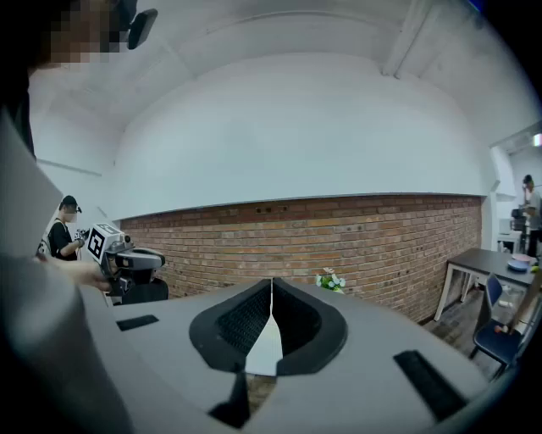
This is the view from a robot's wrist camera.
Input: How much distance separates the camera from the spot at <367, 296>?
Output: 31.1 in
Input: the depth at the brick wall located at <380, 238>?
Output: 31.3 in
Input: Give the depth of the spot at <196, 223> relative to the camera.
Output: 40.6 in
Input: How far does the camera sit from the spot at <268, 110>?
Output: 31.0 in
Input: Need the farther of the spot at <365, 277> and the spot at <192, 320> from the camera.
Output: the spot at <365, 277>
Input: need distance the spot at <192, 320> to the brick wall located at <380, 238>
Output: 45.3 in
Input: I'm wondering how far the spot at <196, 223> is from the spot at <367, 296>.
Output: 61.0 in
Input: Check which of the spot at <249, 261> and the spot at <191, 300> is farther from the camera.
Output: the spot at <249, 261>
